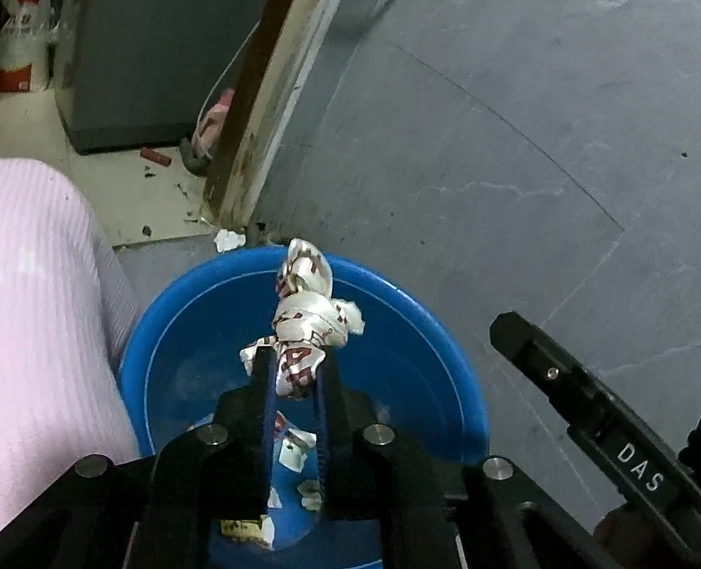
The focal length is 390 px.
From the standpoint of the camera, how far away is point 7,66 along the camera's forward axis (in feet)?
2.589

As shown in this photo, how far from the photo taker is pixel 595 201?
467 millimetres

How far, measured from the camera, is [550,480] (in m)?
0.562

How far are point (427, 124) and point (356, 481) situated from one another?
2.169 ft

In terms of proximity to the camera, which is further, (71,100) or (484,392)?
(71,100)

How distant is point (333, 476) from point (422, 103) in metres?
0.676

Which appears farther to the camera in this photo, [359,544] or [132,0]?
[132,0]

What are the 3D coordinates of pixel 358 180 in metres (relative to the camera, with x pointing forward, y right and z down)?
(0.776, 0.019, -0.210)

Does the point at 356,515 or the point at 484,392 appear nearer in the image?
the point at 356,515

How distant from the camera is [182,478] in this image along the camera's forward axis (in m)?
0.059

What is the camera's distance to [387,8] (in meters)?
0.619

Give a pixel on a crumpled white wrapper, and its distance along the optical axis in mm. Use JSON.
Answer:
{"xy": [306, 319], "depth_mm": 137}

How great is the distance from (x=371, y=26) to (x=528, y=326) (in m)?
0.724

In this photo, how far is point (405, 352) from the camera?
14.19 inches

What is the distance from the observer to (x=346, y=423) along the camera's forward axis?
0.084m

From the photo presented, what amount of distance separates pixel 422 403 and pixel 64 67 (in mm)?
1226

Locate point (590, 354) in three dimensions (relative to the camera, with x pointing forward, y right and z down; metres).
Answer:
(0.506, 0.365, 0.109)

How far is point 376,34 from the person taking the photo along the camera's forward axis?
655mm
